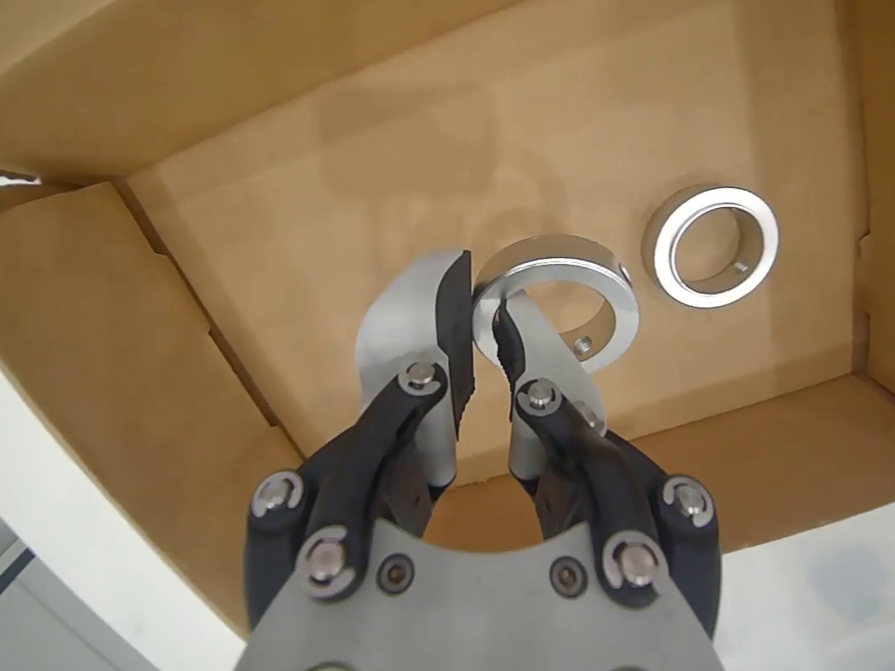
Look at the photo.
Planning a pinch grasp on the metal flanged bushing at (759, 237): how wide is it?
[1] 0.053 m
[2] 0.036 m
1
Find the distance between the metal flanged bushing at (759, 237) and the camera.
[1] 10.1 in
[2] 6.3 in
2
